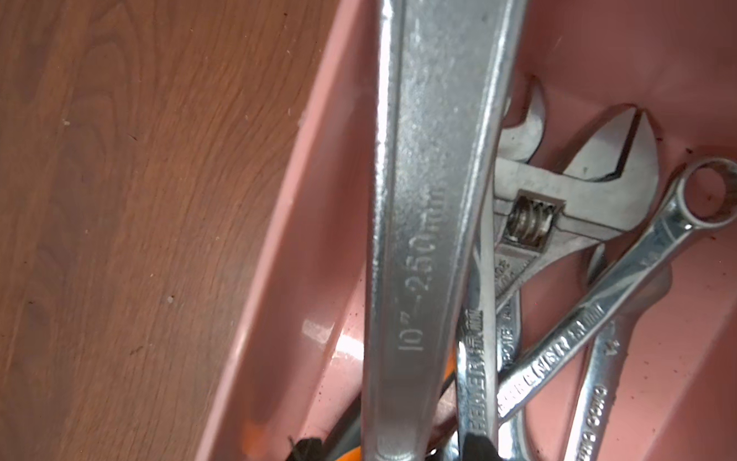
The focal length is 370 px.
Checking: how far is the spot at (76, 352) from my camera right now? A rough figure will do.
Around 7 inches.
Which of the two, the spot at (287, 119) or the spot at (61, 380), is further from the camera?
The spot at (61, 380).
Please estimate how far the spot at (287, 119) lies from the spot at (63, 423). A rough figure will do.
Around 7 inches.
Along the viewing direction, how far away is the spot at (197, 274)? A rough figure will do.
Around 7 inches.
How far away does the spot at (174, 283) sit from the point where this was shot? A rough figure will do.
Around 7 inches.
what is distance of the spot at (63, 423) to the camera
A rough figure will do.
Around 8 inches.
